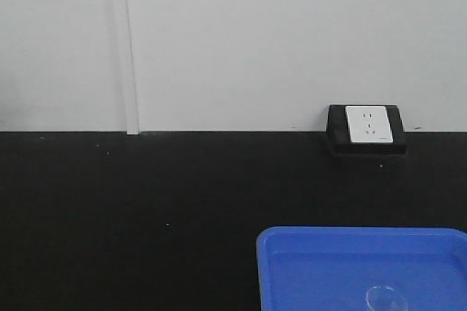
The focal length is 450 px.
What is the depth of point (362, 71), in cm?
95.6
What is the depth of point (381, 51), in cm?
94.1
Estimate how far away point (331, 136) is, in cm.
96.7
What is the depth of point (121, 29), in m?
0.903
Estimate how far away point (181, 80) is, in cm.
96.9
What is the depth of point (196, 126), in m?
1.018
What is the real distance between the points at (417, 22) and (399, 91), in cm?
15.7
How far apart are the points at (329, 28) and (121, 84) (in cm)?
45.2
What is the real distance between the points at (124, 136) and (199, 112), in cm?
17.6
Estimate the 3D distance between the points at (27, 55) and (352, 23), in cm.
68.2
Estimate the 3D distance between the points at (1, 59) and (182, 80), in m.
0.386
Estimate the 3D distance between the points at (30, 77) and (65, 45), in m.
0.115
